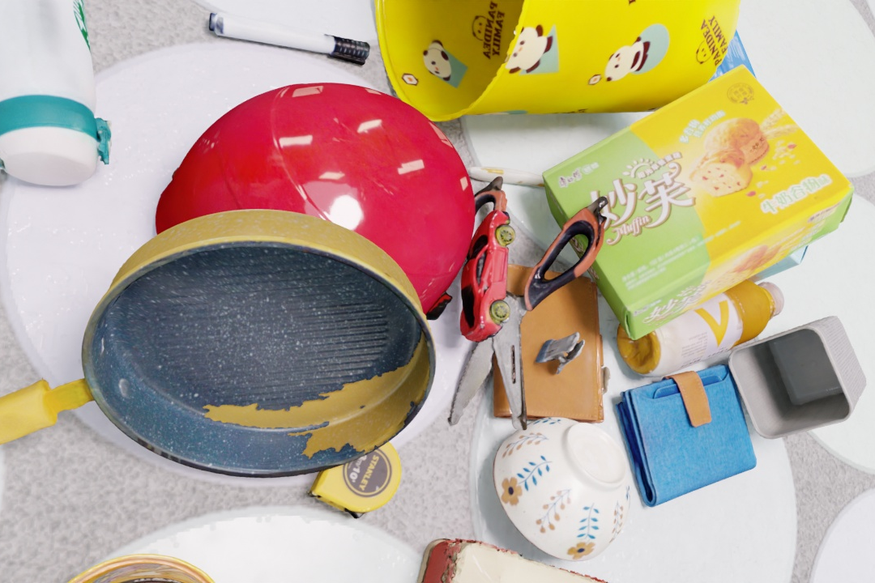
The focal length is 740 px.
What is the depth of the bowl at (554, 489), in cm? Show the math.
Opposite edges: (562, 417), (562, 559)
Real size ~ 10.9 cm
Size in pixels = 559 - 417 = 142 px
Depth = focal length * real size / size in pixels = 740 * 10.9 / 142 = 56.8 cm
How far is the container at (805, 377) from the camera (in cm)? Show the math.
Opposite edges: (741, 400), (858, 360)
Real size ~ 11.9 cm
Size in pixels = sqrt((858 - 741)**2 + (400 - 360)**2) = 124 px
Depth = focal length * real size / size in pixels = 740 * 11.9 / 124 = 71.0 cm
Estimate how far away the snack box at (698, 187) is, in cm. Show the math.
Opposite edges: (596, 283), (828, 157)
Real size ~ 22.7 cm
Size in pixels = sqrt((828 - 596)**2 + (283 - 157)**2) = 264 px
Depth = focal length * real size / size in pixels = 740 * 22.7 / 264 = 63.6 cm
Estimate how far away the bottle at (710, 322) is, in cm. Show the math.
Opposite edges: (621, 357), (782, 300)
Real size ~ 16.3 cm
Size in pixels = sqrt((782 - 621)**2 + (357 - 300)**2) = 171 px
Depth = focal length * real size / size in pixels = 740 * 16.3 / 171 = 70.5 cm
